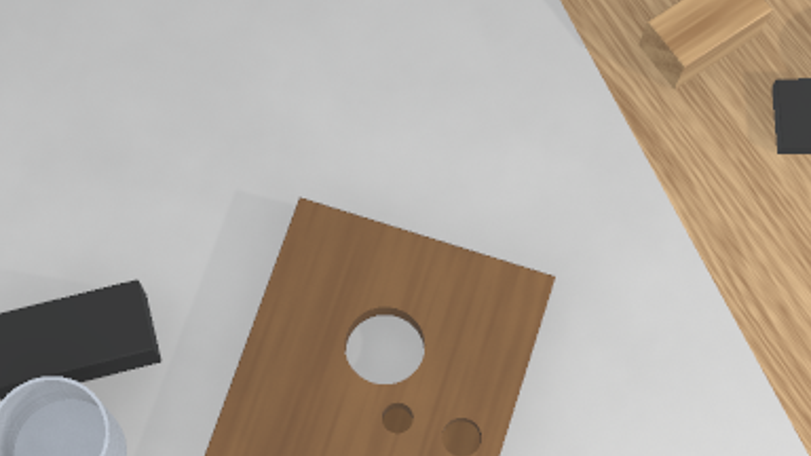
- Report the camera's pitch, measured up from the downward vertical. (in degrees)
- 20 deg
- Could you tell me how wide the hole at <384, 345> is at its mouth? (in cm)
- 3.4 centimeters
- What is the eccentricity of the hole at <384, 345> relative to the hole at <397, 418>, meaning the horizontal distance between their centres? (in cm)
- 3.2 centimeters
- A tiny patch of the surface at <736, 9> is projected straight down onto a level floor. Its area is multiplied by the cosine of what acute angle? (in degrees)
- 0 deg
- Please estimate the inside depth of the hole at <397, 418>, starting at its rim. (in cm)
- 1.1 centimeters
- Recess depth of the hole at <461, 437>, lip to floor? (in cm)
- 0.7 centimeters
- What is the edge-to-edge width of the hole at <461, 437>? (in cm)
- 1.7 centimeters
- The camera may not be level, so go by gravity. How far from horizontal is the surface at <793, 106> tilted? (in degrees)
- 0 deg
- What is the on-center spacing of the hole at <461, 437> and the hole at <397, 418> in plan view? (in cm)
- 2.8 centimeters
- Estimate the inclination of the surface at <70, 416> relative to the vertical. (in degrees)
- 90 deg
